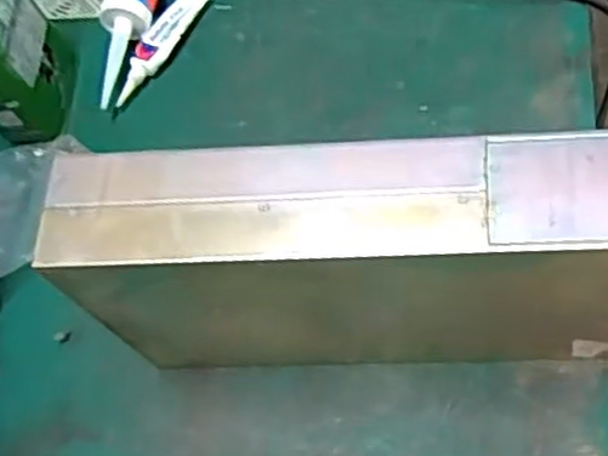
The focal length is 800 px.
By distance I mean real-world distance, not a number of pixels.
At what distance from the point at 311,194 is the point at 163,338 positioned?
206 mm

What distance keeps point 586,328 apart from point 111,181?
349 mm

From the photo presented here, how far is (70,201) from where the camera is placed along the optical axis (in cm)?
55.0

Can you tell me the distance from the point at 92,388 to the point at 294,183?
1.031 feet

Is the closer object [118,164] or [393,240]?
[393,240]

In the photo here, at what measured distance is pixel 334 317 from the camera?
1.934 feet

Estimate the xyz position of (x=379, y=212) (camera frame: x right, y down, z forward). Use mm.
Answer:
(47, -9, 496)

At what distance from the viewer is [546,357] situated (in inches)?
24.90

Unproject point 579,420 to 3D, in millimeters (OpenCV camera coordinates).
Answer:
(216, 151, 602)

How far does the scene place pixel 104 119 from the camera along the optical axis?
32.85 inches

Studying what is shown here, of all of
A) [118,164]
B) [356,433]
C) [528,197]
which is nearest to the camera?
[528,197]

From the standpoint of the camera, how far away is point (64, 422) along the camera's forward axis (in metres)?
0.707

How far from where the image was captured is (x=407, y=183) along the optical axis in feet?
1.646

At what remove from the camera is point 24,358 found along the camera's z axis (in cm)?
74.3

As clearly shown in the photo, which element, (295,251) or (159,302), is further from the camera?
(159,302)

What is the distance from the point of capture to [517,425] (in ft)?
2.006

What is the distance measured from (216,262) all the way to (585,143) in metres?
0.241

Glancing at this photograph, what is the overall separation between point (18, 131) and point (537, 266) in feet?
1.826

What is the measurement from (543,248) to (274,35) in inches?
19.08

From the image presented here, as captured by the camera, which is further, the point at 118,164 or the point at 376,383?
the point at 376,383

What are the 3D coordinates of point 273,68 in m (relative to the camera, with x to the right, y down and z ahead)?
(-0.028, -0.161, 0.844)

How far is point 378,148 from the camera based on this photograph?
1.687 feet

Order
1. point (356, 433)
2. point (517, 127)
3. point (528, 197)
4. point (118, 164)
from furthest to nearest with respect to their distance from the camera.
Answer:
point (517, 127), point (356, 433), point (118, 164), point (528, 197)
